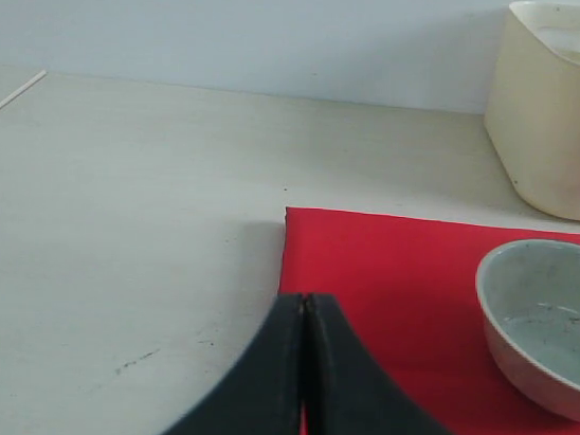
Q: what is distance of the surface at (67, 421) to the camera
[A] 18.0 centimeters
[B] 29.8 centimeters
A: [B] 29.8 centimeters
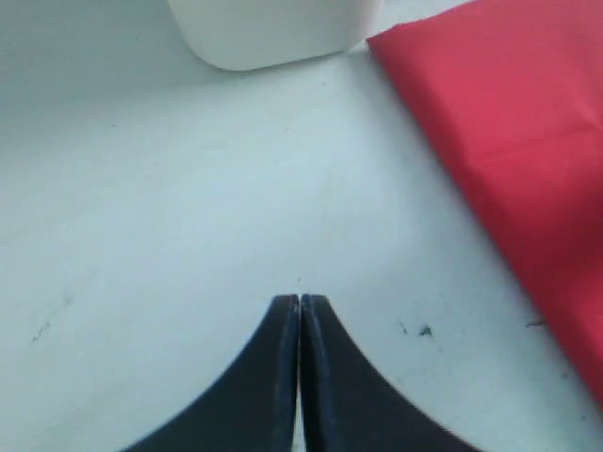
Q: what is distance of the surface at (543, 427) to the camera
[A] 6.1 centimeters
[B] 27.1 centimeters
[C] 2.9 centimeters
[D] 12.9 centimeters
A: [B] 27.1 centimeters
